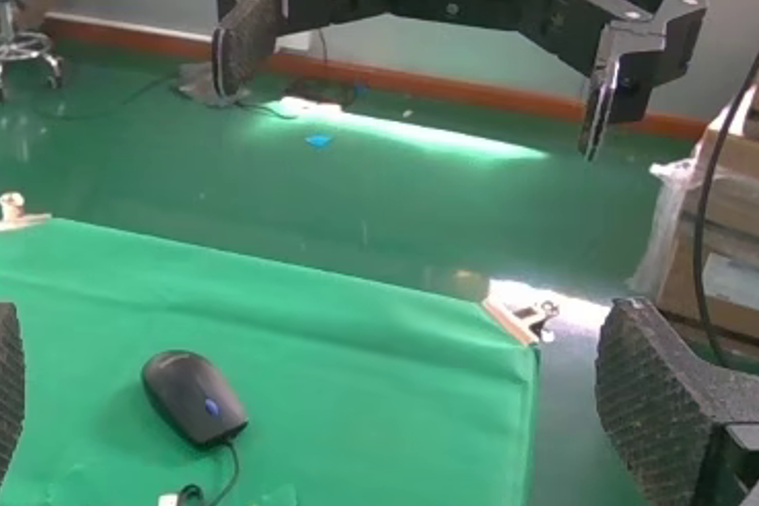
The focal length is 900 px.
Grasp planning: width of the black mouse at (x=194, y=398) in millimeters?
Width-wise, the black mouse at (x=194, y=398) comes in at 62 millimeters.
For this image, determine the depth of the black mouse at (x=194, y=398). (Unit: millimeters)
The black mouse at (x=194, y=398) appears at a camera distance of 739 millimeters.
